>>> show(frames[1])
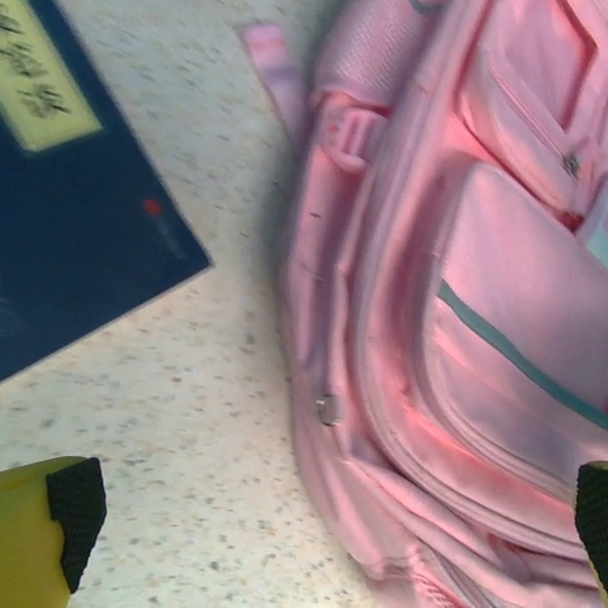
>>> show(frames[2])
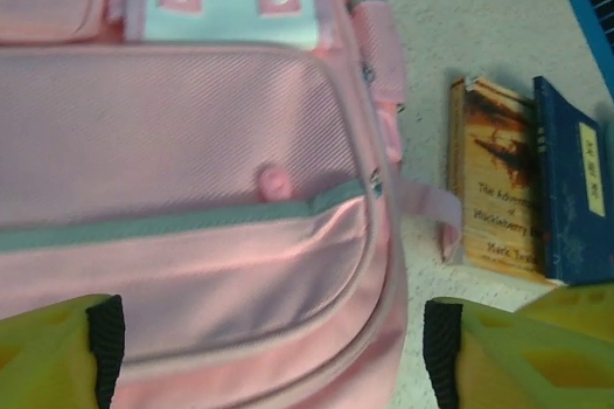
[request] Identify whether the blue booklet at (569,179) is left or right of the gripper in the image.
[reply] Right.
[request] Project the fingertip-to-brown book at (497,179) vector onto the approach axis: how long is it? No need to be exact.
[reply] 0.27 m.
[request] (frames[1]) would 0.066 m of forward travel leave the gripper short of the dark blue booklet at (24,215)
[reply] Yes.
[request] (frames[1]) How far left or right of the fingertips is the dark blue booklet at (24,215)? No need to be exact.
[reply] Left by 0.13 m.
